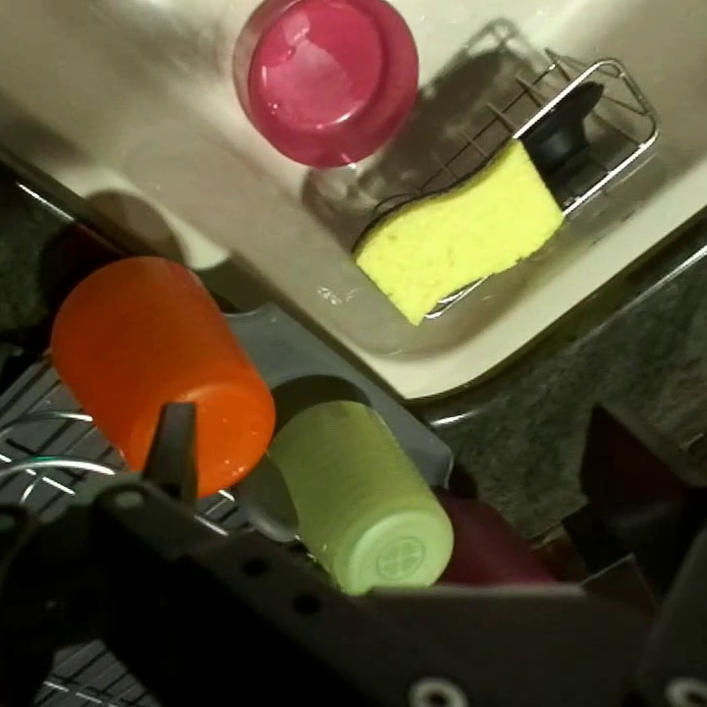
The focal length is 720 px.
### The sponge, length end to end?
11.3 cm

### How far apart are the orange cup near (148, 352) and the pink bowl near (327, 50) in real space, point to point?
35.0 cm

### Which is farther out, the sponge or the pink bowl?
the pink bowl

